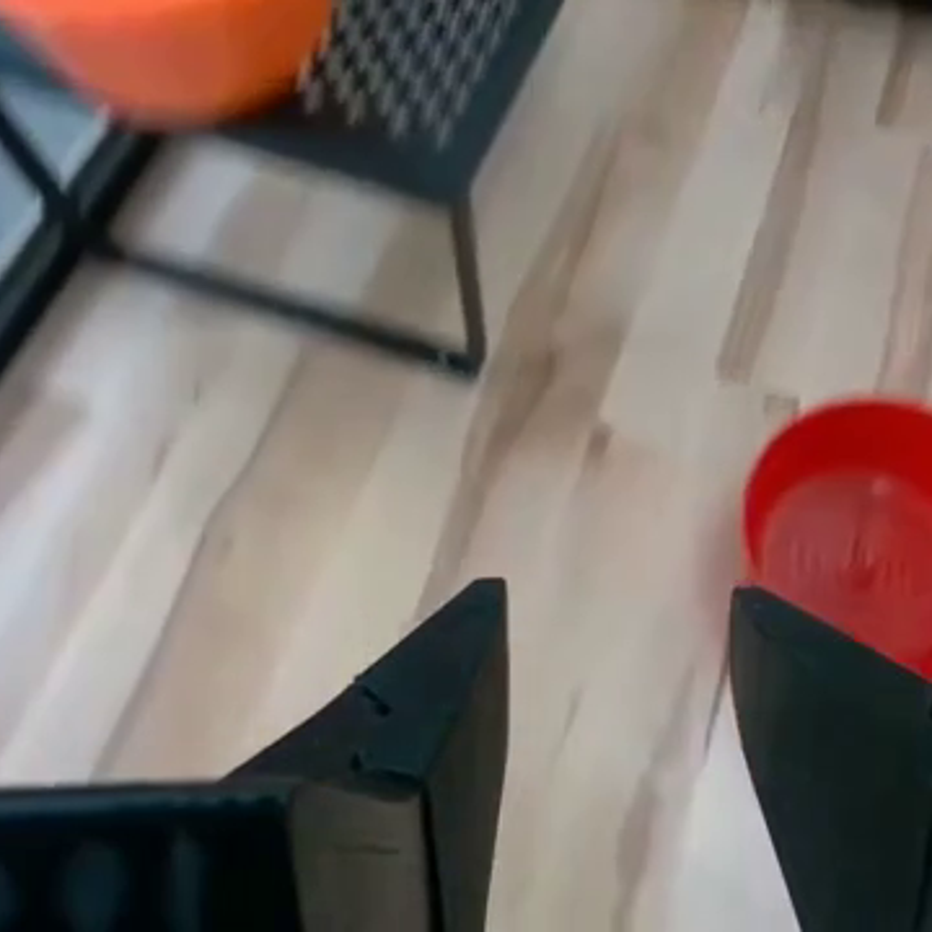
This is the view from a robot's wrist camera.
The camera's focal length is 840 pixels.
Query: How far is the red bowl located at (897, 534) laterally from where the fingertips are, in centimetres?
Result: It comes to 14.0 cm to the right.
Query: Determine if the end effector, advanced 30 cm along its pointing direction, would still be short of the red bowl located at (897, 534). Write 1 for yes and 0 for no.
Result: 0
